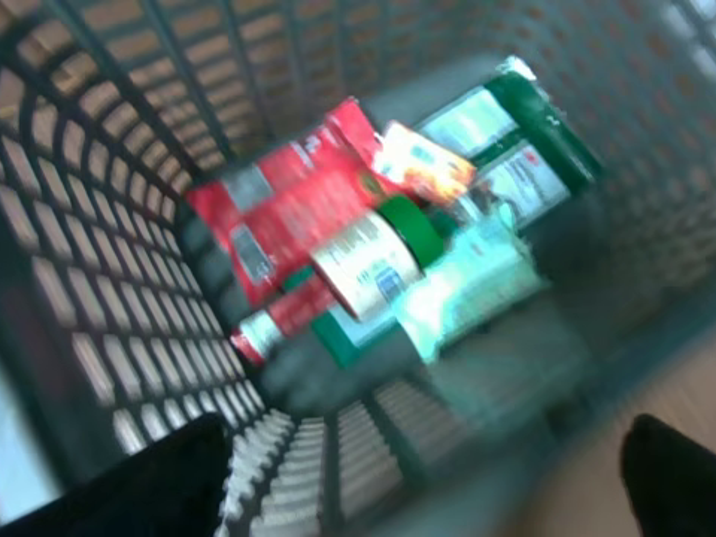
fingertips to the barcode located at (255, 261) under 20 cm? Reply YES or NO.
NO

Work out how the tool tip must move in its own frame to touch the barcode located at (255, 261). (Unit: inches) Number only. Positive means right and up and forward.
(-5.1, -3.4, 10.5)

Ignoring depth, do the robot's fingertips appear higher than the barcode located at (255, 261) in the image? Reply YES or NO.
NO

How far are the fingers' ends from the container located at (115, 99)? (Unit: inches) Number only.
11.6

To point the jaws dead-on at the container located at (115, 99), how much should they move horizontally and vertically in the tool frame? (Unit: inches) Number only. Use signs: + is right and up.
(-7.2, 1.5)

